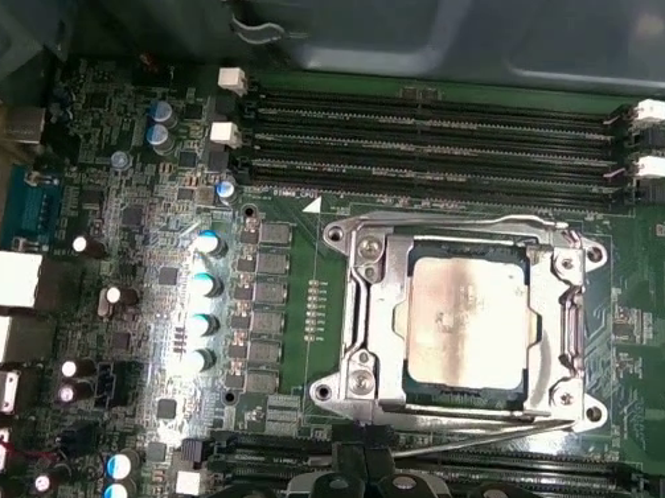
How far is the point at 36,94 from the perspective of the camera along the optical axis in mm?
193

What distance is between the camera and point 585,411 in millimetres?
183

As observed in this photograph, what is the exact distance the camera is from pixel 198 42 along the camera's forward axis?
0.192m

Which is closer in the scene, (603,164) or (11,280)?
(11,280)

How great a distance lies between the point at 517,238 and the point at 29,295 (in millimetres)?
165

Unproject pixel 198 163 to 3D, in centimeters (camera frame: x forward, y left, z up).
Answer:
(19.9, 5.1, 3.3)

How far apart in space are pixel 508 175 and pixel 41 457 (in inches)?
7.58

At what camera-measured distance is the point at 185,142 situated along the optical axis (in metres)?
0.200

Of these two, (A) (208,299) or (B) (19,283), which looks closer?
(B) (19,283)

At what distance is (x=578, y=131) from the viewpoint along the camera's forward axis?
0.650 feet

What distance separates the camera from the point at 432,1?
0.164 m

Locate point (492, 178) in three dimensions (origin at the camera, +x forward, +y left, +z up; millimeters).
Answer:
(197, -60, 26)

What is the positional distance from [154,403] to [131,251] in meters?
0.056

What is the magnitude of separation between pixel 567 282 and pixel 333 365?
89 millimetres

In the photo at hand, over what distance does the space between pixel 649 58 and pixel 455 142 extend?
7.2 centimetres

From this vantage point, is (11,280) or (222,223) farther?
(222,223)

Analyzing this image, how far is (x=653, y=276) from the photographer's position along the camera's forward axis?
0.630 ft

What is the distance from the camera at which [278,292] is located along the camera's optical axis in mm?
185

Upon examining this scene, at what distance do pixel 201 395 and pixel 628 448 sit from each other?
5.99 inches

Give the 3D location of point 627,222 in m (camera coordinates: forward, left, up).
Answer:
(0.195, -0.111, 0.010)

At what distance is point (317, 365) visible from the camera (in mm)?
187
